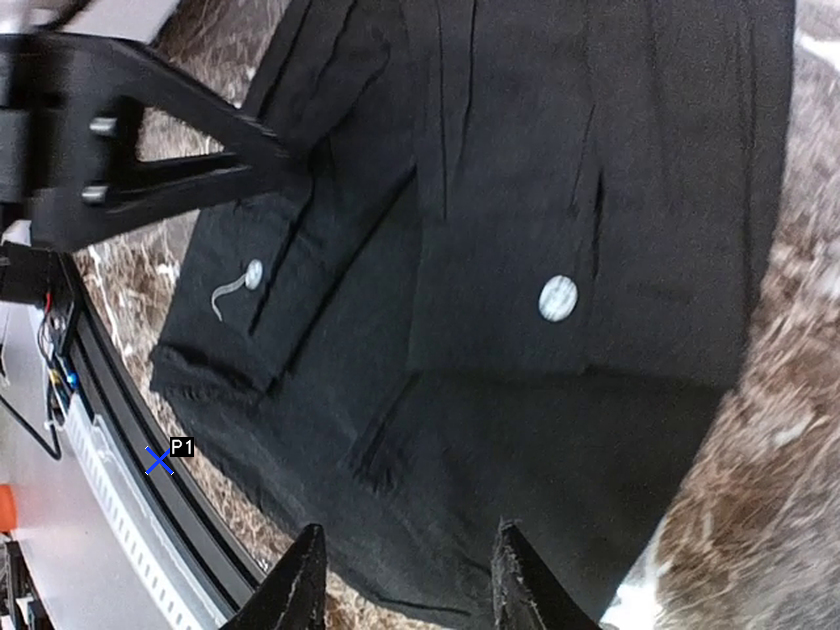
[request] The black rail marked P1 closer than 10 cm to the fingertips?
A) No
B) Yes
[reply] A
